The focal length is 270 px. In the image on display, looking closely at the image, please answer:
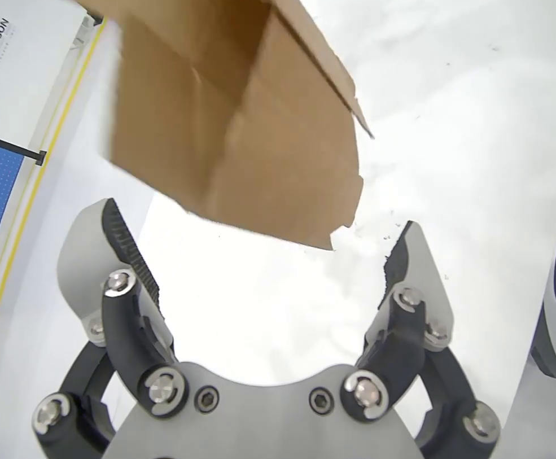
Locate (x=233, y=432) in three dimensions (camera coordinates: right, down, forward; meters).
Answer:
(-0.009, 0.042, 0.056)

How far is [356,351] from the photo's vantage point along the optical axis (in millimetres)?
332

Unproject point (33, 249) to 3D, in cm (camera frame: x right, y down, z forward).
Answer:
(-182.6, 15.4, 185.2)

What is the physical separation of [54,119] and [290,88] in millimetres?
2892

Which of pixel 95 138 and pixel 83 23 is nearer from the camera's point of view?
pixel 95 138

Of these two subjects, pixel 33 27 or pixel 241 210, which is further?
pixel 33 27

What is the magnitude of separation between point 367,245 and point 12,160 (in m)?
2.773

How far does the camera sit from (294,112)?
115 millimetres

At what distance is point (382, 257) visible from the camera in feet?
1.113

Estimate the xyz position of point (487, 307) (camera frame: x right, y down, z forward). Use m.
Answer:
(0.219, 0.081, 0.289)

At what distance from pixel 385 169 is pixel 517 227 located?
0.504ft

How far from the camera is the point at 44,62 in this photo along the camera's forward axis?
198.3cm

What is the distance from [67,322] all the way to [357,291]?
1.913 m

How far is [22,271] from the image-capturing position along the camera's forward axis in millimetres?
1859

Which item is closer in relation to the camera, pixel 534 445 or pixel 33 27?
pixel 534 445

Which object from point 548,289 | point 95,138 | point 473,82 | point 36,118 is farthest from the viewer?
point 36,118

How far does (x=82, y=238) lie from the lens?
88 mm

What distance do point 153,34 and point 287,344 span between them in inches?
14.04

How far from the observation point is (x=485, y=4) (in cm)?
33.2

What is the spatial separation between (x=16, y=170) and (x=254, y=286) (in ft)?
8.689

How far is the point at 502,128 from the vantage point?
30.8 cm

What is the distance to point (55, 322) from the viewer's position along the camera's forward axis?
161.1cm

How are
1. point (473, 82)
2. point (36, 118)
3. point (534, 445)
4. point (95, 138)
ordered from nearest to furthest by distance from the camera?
1. point (473, 82)
2. point (534, 445)
3. point (95, 138)
4. point (36, 118)
